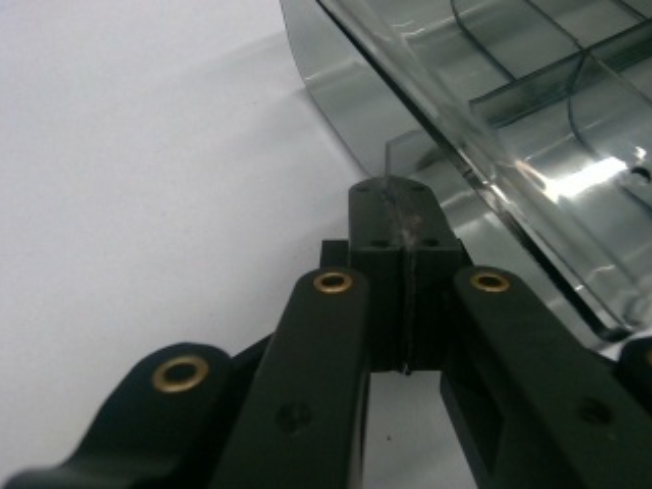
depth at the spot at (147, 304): 14.8 centimetres
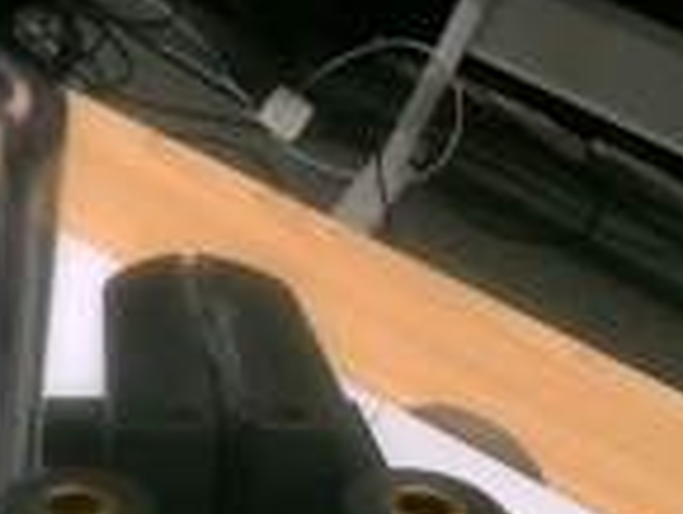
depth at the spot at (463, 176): 182.0 centimetres
